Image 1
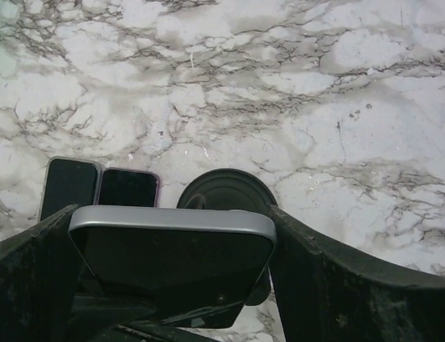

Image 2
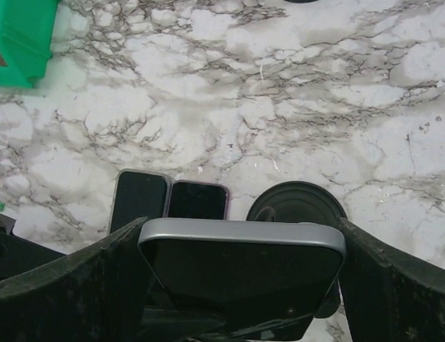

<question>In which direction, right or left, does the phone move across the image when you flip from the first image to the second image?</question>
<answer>right</answer>
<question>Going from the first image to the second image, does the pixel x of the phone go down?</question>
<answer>no</answer>
